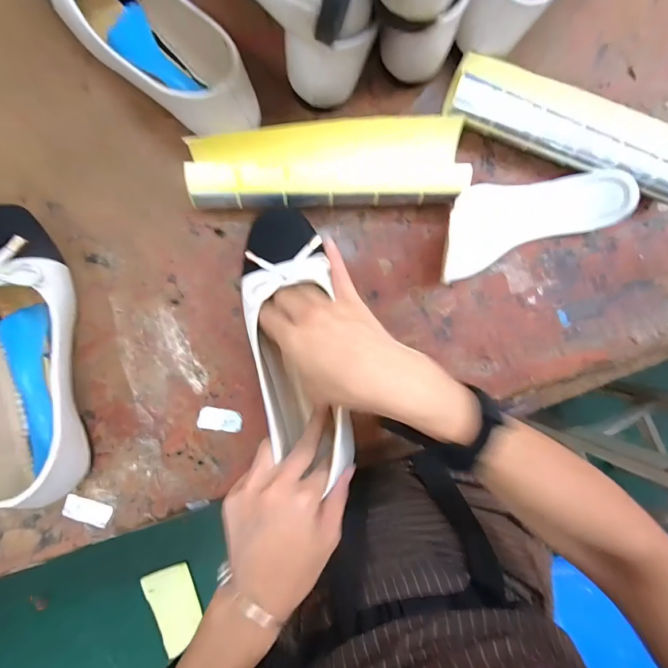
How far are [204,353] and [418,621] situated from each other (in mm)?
289

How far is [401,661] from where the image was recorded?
0.827 ft

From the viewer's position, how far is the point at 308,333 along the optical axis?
0.262m

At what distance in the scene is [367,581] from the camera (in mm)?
321

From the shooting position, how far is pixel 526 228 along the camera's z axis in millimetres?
349

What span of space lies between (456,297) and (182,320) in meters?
0.271

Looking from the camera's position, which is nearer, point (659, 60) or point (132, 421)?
point (132, 421)

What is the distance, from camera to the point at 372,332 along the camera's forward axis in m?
0.259

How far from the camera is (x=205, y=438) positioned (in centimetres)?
34.2

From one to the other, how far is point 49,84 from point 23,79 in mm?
21

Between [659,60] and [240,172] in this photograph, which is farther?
[659,60]

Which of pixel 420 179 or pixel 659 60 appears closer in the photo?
pixel 420 179

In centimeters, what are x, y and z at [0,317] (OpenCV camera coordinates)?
(-30.4, -1.5, 32.1)

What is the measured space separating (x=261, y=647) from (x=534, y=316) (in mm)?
368

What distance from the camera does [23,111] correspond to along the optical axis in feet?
1.053

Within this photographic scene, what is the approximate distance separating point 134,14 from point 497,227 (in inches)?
15.54

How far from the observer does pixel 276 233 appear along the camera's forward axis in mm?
314

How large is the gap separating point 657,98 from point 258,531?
1.872 ft

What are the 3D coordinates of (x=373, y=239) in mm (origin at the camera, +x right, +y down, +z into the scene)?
(39, -95, 352)

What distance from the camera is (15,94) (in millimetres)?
319

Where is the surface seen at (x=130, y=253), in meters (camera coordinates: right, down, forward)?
(-0.194, -0.078, 0.336)
